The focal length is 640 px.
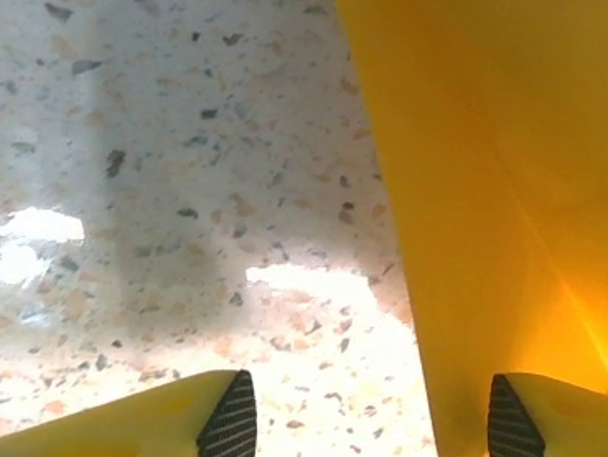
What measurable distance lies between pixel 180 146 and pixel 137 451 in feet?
0.137

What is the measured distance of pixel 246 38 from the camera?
0.088m

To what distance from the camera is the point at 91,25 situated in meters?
0.086

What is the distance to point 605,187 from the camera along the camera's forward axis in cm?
9.4

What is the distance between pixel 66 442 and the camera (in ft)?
0.246

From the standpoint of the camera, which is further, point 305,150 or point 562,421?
point 305,150

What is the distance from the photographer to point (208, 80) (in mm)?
90

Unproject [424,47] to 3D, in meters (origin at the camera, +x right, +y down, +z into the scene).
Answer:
(0.017, -0.025, 0.087)

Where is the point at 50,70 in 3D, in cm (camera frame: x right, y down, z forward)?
(-3.4, -2.1, 8.8)

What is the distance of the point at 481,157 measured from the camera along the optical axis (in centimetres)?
9.5

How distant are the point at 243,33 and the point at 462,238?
4.4 cm

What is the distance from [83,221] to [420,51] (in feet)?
0.181

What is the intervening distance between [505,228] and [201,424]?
5.4 centimetres

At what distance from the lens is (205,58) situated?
3.50 inches

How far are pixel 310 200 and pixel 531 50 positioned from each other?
0.130 feet

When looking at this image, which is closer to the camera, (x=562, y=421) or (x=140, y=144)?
(x=562, y=421)

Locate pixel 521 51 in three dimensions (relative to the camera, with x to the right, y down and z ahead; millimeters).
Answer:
(30, -24, 85)

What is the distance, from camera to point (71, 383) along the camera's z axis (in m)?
0.111

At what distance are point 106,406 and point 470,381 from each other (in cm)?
5.4

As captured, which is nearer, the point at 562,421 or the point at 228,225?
the point at 562,421

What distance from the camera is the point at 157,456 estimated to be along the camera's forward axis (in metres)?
0.070
